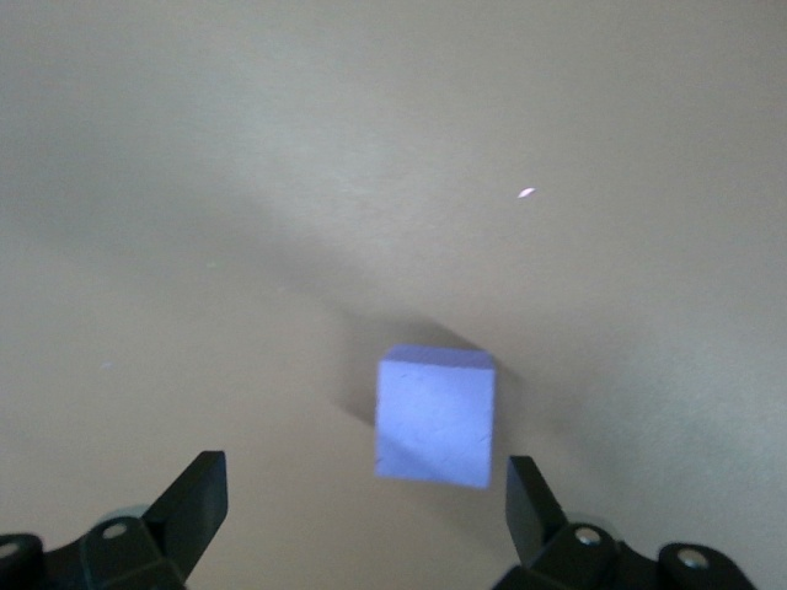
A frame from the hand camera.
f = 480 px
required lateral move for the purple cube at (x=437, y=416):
Right
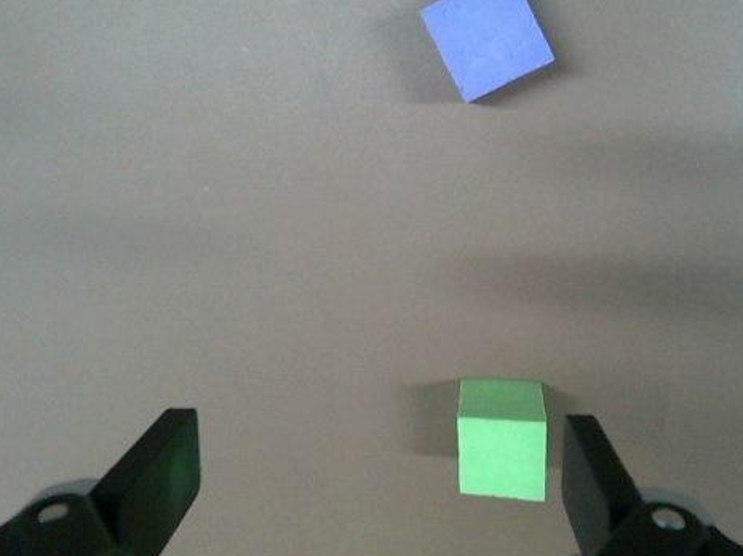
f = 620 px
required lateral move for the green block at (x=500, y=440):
Right
